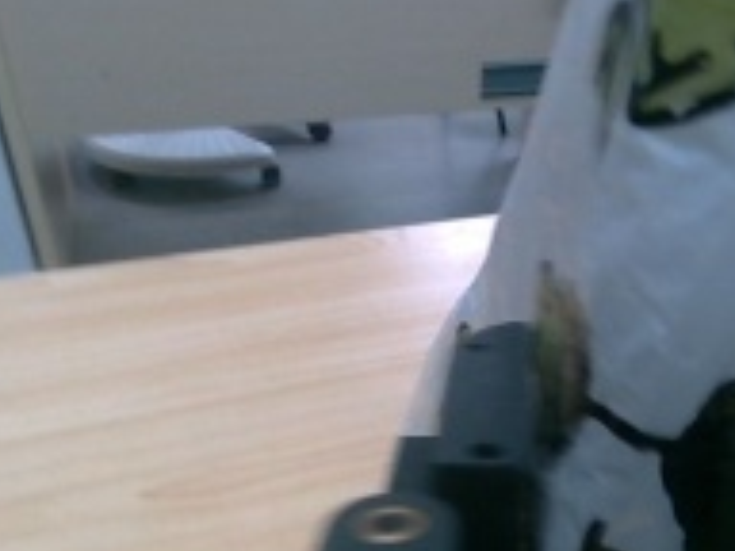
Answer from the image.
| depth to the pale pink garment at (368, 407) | not in the image |
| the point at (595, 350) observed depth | 3.2 inches |
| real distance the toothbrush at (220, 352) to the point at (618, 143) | not found |
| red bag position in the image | not visible |
